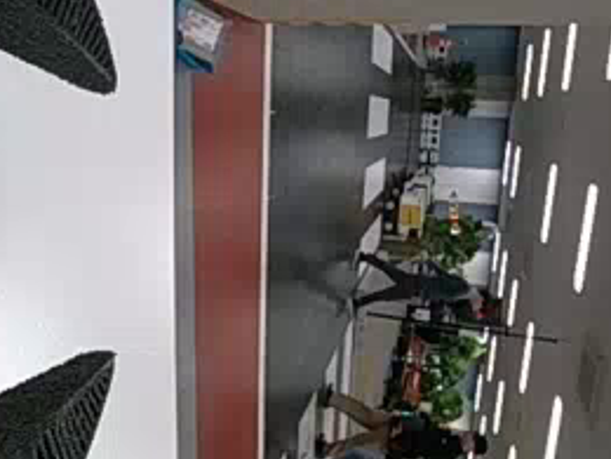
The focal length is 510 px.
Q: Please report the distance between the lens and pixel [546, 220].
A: about 315.1 in
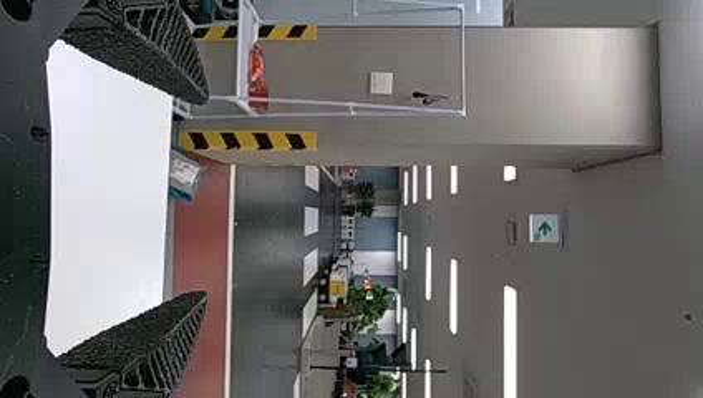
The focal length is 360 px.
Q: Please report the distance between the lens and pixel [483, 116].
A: about 78.2 in
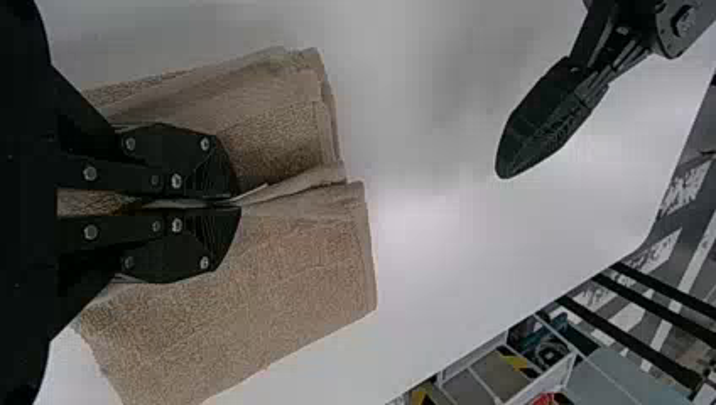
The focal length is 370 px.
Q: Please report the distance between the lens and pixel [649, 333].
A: about 182.3 in
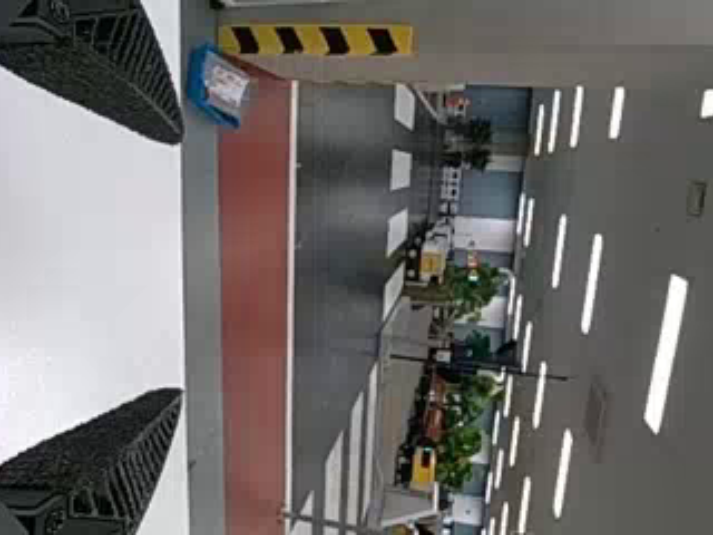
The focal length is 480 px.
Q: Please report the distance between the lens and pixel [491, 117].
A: about 514.5 in
